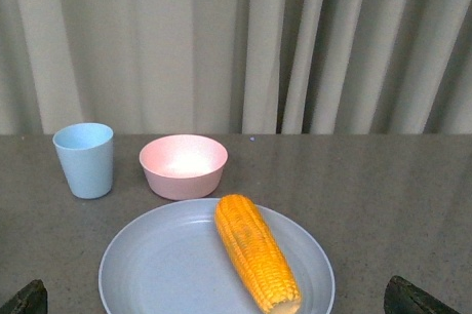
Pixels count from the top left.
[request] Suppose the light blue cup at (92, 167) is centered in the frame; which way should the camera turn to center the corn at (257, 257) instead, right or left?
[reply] Right.
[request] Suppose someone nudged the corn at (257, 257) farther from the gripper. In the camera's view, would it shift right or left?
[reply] Right.
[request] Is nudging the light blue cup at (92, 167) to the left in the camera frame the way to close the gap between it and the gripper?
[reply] No.
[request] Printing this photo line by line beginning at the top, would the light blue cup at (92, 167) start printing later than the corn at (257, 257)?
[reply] No.
